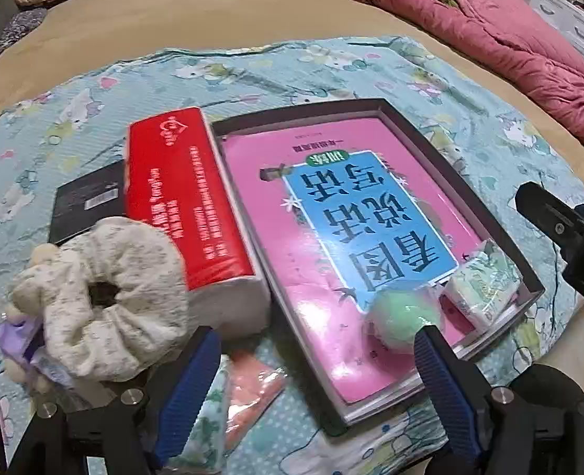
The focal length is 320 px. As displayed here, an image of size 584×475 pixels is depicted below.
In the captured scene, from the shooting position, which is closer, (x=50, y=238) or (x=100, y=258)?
(x=100, y=258)

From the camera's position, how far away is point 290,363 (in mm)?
219

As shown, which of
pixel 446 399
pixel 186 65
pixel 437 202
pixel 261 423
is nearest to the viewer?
pixel 446 399

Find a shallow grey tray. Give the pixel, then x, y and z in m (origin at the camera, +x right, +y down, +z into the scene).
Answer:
(447, 181), at (0.171, -0.063, 0.323)

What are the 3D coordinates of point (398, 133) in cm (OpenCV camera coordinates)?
(13.1, -13.1, 37.3)

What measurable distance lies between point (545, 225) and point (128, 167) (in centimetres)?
26.4

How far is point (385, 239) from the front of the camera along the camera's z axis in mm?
284

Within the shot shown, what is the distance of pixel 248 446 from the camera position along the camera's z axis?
180mm

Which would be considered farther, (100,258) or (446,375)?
(100,258)

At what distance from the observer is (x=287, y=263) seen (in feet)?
0.862

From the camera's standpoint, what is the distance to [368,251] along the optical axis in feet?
0.904

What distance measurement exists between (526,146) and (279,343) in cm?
47.6

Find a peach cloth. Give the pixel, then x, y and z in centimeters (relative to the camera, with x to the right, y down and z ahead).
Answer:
(249, 385), at (-3.0, 9.8, 19.8)

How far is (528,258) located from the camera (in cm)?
28.6

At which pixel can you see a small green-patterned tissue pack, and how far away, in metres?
(482, 285), 0.233 metres

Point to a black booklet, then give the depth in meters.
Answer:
(85,206), 0.218 meters

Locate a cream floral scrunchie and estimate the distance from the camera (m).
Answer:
(109,293), 0.153 m

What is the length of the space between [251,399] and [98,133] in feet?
1.267

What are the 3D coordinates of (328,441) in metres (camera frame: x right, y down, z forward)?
(0.022, 0.139, 0.187)

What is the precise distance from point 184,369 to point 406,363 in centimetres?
17.9

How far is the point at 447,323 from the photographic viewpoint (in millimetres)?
239

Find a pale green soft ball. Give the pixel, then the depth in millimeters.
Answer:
(402, 311), 204 millimeters

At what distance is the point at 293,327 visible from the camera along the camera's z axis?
20.0cm
